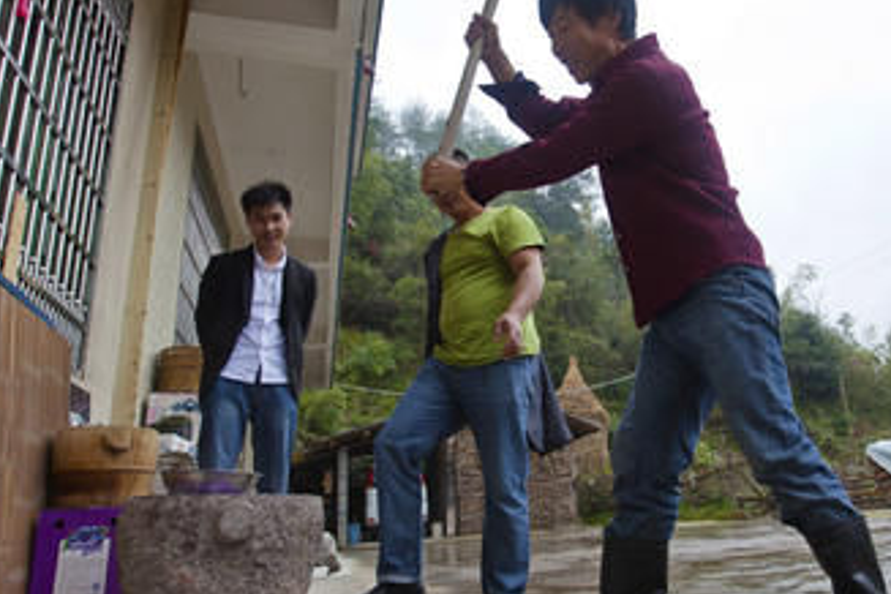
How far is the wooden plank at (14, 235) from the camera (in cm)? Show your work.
Endpoints: (22, 188), (8, 279)
True size ≈ 31.4 cm
Size in the image = √((22 - 8)² + (279 - 188)²) = 92 px
Focal length ≈ 840 px
Distance = focal length · true size / size in the image = 840 · 31.4 / 92 = 286.7 cm
